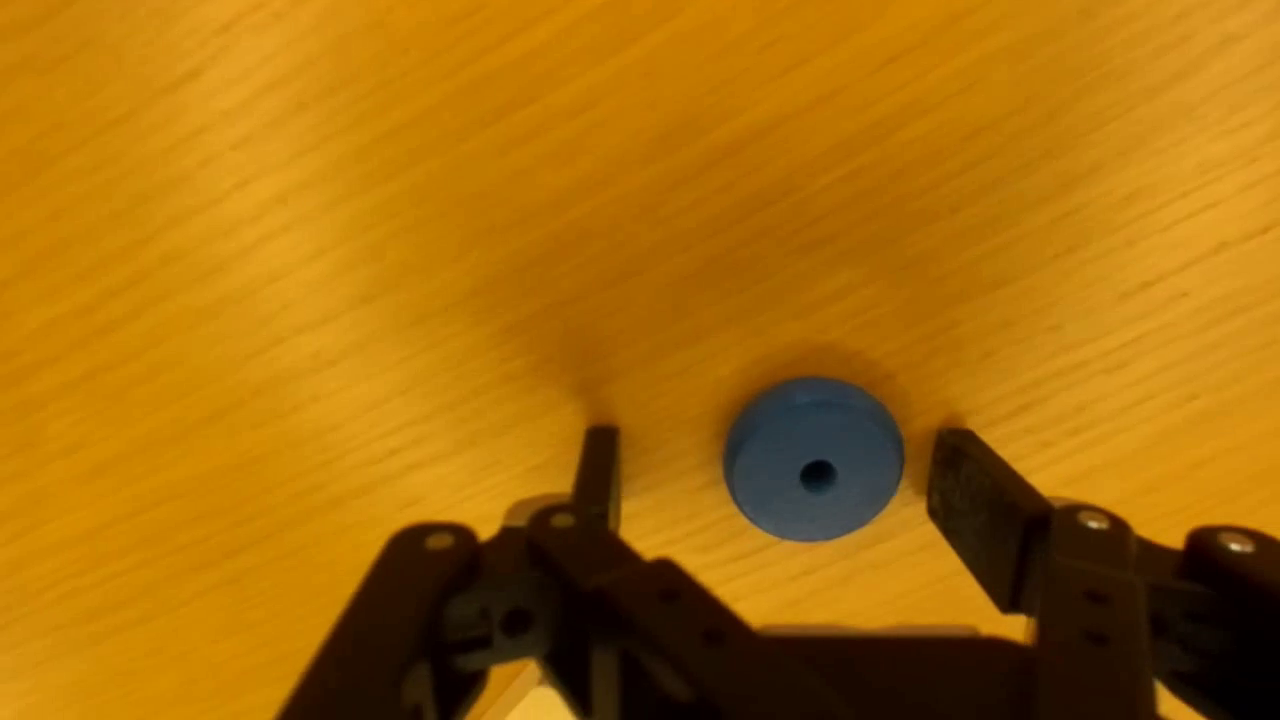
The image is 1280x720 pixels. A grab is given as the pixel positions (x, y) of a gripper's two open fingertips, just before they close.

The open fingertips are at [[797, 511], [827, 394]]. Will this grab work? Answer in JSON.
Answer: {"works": false, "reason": "too_narrow"}

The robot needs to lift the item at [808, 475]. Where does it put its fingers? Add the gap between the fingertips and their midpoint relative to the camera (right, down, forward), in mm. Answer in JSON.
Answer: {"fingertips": [[681, 502], [945, 402]], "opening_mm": 61, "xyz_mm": [36, 20, 161]}

